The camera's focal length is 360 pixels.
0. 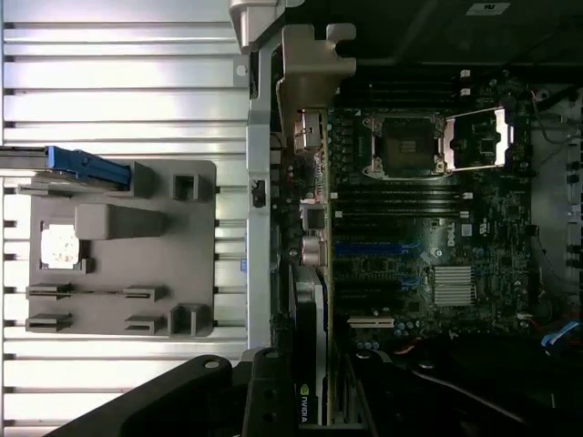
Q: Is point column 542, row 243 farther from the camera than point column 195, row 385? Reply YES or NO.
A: YES
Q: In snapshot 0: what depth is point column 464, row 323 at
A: 0.408m
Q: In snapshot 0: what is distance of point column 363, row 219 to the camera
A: 0.406m
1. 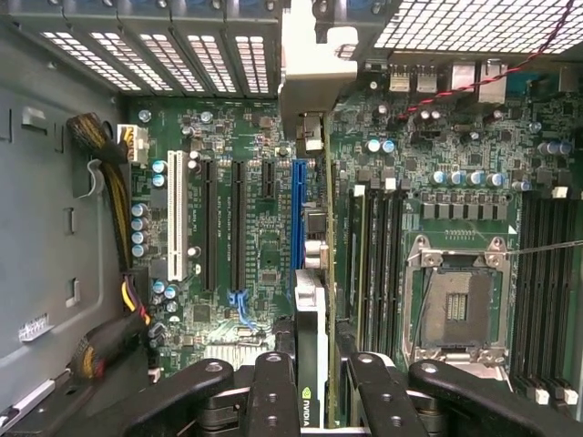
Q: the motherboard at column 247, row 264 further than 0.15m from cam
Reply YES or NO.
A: YES
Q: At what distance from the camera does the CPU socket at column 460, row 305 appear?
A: 0.257m
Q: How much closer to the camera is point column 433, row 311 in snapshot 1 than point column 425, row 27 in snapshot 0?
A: 0.075m
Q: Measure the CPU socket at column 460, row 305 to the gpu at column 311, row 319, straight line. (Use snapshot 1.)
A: 0.172m
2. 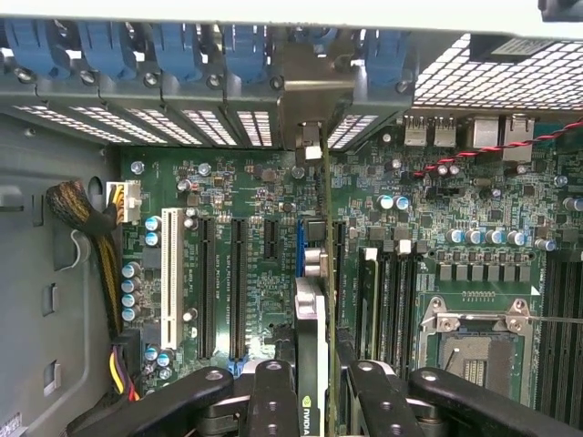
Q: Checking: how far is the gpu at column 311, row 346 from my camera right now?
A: 0.135m
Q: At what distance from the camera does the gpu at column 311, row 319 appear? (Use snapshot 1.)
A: 0.131m
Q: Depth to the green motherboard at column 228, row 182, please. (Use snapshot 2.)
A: 0.226m
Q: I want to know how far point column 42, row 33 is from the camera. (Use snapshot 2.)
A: 0.100m
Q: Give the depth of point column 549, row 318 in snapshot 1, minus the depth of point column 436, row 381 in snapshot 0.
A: 0.161m
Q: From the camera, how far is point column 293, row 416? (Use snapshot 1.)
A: 0.076m
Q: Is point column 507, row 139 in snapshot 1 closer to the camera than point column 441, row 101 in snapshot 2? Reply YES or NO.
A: NO
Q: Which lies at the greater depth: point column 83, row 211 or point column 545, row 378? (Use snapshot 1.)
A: point column 545, row 378
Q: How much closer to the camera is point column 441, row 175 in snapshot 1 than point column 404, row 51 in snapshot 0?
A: 0.135m
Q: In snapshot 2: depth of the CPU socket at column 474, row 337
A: 0.233m
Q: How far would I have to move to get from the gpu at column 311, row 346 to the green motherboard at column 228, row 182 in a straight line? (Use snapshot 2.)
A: 0.125m
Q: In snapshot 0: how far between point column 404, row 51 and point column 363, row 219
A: 0.185m
